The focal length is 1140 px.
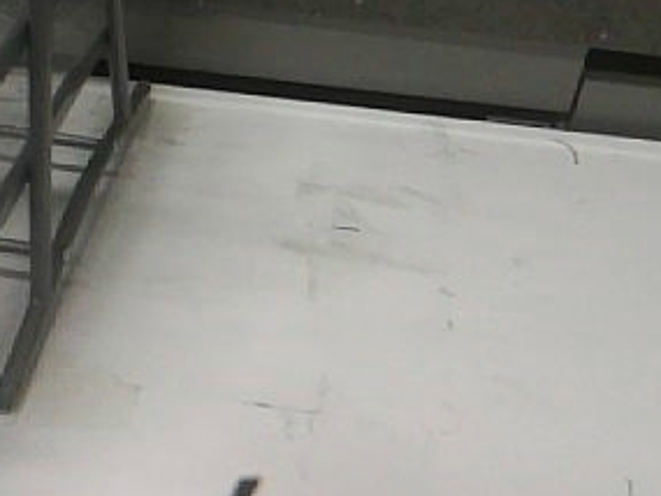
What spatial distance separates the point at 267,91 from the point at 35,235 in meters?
0.251

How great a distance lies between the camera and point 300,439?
18.50 inches

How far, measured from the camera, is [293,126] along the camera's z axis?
0.674 meters

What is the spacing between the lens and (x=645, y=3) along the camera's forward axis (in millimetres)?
645

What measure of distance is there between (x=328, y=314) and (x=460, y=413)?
0.082 metres

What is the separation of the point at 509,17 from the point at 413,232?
0.461 feet

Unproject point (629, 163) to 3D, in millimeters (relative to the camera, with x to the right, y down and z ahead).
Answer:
(168, -47, 680)

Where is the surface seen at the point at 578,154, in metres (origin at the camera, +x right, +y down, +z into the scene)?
(0.140, -0.053, 0.681)

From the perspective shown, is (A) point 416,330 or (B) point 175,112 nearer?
(A) point 416,330

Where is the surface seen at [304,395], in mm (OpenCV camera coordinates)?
(-11, 63, 491)

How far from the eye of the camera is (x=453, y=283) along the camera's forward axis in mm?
568

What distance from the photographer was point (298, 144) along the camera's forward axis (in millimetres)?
658

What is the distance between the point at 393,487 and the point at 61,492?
0.428ft

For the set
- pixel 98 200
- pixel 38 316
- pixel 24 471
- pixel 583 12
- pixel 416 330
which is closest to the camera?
pixel 24 471

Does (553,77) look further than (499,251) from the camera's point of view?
Yes

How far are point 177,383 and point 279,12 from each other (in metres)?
0.261

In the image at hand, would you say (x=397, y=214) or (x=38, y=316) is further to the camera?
(x=397, y=214)

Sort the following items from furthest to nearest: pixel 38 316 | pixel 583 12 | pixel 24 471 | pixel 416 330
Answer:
1. pixel 583 12
2. pixel 416 330
3. pixel 38 316
4. pixel 24 471

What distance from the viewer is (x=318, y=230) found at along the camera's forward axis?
1.947ft

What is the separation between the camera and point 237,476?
17.67 inches

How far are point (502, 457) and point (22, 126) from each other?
0.253 m

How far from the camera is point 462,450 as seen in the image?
47.5cm

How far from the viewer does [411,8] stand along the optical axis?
2.148ft
